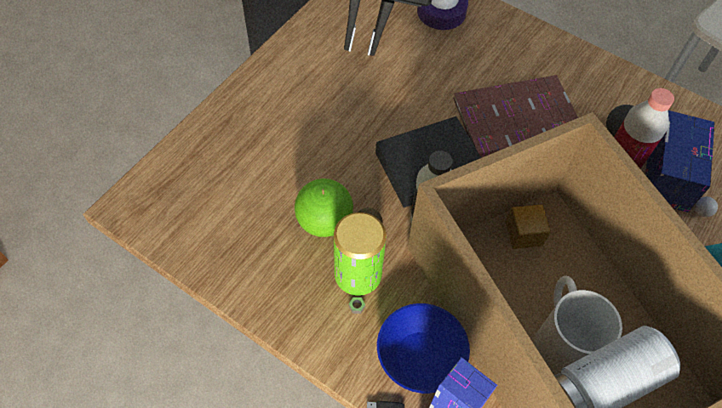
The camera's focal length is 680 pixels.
Can you tell how far the bottle at (645, 126) is from the camera? 0.94 m.
Can you tell how far the bowl at (421, 346) is from the camera? 0.90 m.
So how far away from us is the box at (683, 161) in this picture? 0.98 m.
Camera-to-ball at (706, 206) range? 0.99 m.
